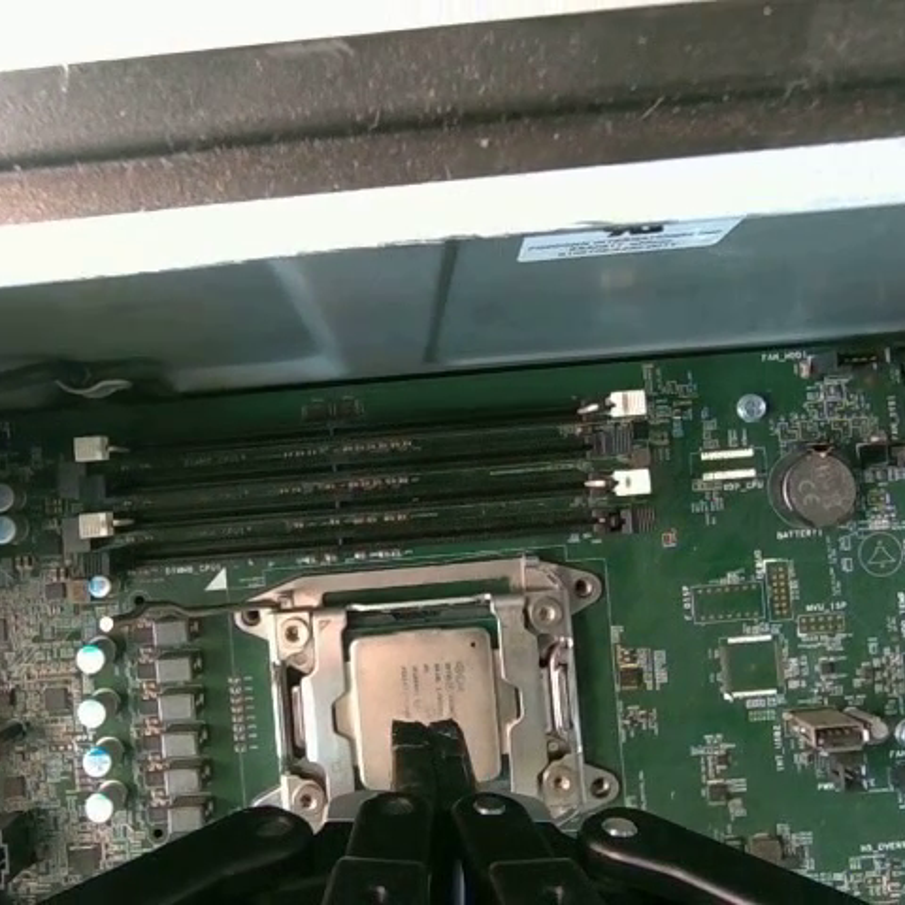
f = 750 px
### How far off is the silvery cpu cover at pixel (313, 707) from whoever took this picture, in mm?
About 201 millimetres

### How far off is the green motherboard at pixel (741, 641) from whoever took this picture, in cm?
About 20.7 centimetres

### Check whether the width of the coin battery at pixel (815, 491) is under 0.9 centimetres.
Nope

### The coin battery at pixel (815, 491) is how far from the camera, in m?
About 0.202 metres

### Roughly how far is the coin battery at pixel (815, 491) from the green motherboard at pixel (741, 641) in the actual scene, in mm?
About 46 millimetres

